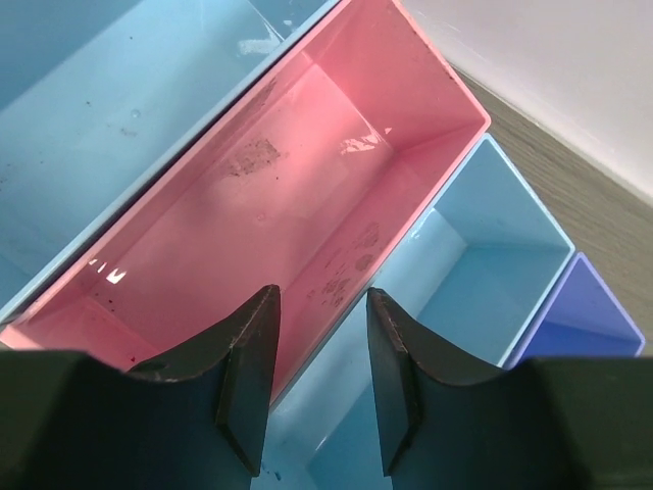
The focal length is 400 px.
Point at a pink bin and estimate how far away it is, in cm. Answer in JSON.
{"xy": [298, 193], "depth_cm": 20.3}
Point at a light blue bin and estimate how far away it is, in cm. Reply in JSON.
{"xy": [112, 84], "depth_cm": 17.9}
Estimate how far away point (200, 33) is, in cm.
19.3
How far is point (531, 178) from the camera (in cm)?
27.0
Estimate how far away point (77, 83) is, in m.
0.173
